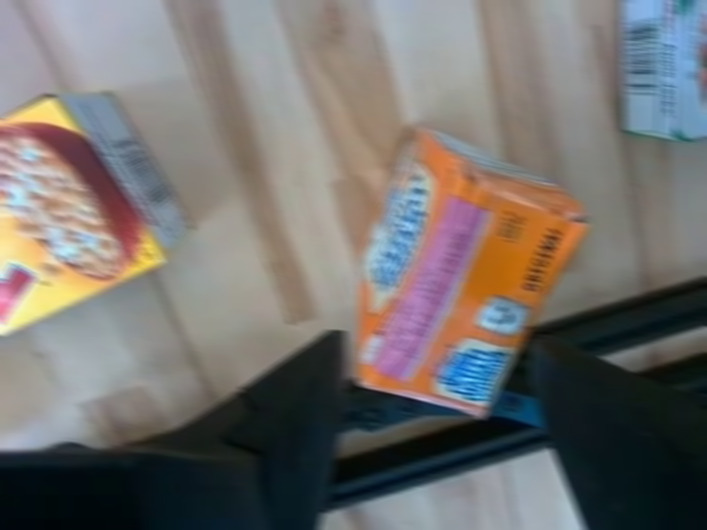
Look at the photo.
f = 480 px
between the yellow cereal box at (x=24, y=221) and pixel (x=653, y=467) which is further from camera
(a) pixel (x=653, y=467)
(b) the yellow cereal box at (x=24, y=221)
b
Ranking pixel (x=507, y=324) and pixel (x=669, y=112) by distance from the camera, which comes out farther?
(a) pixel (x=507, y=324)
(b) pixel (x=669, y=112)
b
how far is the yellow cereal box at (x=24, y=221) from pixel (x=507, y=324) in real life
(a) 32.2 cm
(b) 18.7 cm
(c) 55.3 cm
b
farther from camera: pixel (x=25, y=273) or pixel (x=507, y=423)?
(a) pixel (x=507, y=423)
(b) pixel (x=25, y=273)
a
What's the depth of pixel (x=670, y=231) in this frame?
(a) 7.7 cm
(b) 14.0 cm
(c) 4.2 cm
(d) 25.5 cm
d
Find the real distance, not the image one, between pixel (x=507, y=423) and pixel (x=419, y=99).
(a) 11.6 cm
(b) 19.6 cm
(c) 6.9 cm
b
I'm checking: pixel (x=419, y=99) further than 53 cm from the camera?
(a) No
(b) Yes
a
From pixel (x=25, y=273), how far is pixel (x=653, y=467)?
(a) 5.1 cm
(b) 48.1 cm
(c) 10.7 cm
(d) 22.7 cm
d
